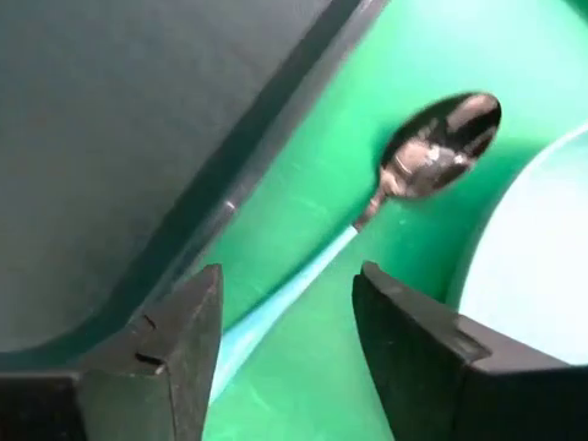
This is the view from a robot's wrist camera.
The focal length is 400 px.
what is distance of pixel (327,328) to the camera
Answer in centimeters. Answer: 20.5
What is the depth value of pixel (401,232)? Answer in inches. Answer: 8.6
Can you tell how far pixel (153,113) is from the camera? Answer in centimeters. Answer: 18.0
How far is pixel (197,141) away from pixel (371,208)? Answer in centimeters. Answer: 9.6
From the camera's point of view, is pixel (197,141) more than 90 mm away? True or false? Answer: true
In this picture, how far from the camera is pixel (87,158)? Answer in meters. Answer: 0.171
